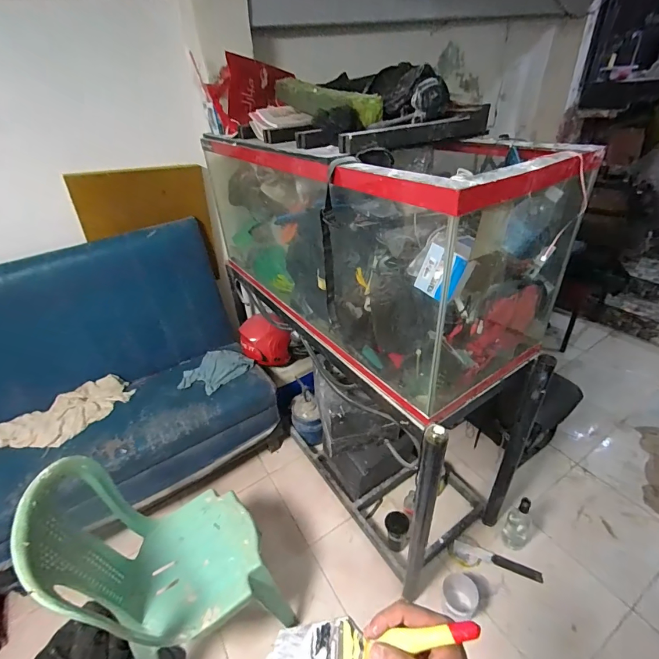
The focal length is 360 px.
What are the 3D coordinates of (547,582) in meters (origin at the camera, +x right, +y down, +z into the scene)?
(0.784, 0.907, 1.292)

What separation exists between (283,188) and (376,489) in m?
1.267

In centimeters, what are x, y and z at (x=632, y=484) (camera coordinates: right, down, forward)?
(129.2, 66.3, 153.4)

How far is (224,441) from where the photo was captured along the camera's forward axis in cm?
161.6

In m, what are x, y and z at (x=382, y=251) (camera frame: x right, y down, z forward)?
(0.123, -0.180, 0.831)

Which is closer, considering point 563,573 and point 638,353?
point 563,573

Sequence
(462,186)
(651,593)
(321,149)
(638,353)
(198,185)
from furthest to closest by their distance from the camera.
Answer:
(638,353) > (198,185) > (651,593) > (321,149) > (462,186)

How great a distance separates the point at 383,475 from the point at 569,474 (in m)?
0.847

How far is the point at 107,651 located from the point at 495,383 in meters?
1.564

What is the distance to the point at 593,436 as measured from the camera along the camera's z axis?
1.760 metres

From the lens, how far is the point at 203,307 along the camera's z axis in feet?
6.068

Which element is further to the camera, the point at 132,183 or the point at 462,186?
the point at 132,183

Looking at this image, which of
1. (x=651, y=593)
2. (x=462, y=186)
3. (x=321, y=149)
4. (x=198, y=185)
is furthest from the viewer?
(x=198, y=185)

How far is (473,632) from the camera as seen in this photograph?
311mm

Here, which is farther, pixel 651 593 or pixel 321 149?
pixel 651 593

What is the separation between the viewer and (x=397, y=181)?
62.1cm

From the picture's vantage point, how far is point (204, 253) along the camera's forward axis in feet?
5.729

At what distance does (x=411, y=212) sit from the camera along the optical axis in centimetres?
82.8

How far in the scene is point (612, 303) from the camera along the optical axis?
2341 mm

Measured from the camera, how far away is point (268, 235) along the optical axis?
1234mm

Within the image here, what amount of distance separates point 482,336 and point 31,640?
1872 millimetres

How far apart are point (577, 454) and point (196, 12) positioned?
2381 millimetres

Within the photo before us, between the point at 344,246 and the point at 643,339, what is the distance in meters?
2.397
